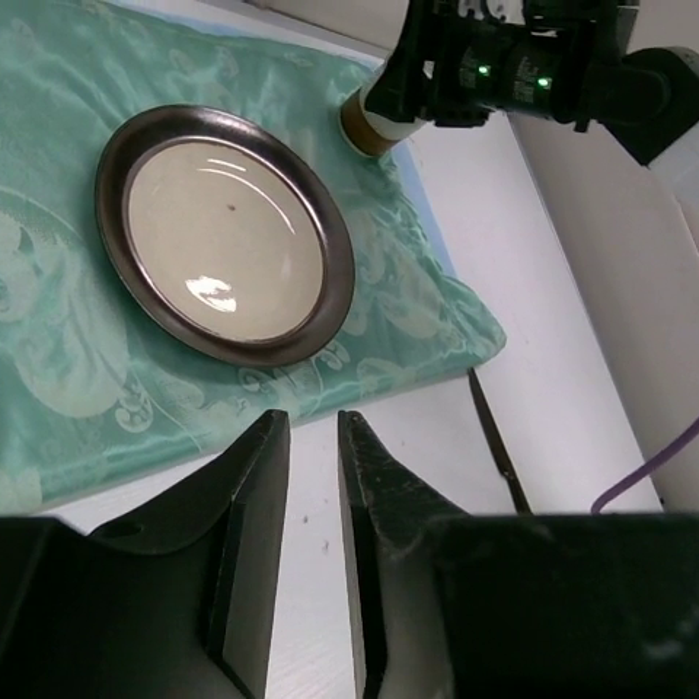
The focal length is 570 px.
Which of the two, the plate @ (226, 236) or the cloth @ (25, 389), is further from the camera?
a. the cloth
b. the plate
b. the plate
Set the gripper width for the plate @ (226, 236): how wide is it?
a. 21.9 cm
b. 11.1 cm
a. 21.9 cm
